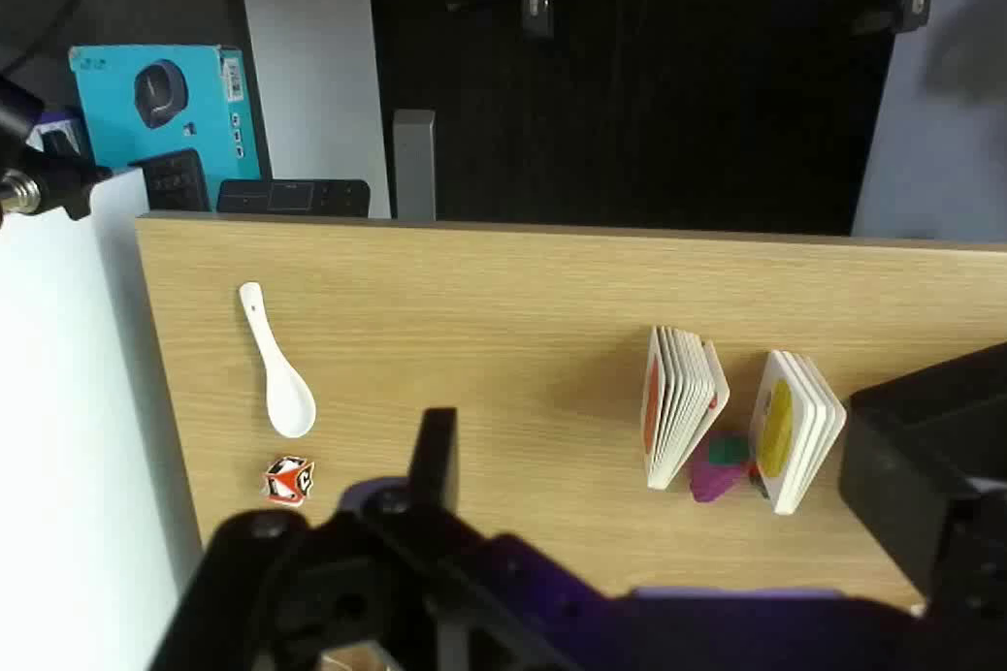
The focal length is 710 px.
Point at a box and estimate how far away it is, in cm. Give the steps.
Pixel: (162, 91)
Endpoints: (86, 122), (251, 120)
Size in pixels = √((251 − 86)² + (122 − 120)²) = 165 px
True size ≈ 16.9 cm
Depth = focal length × true size ÷ size in pixels = 710 × 16.9 ÷ 165 = 72.7 cm
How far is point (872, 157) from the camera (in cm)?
126.5
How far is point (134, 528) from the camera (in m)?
0.729
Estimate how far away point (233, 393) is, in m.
0.661
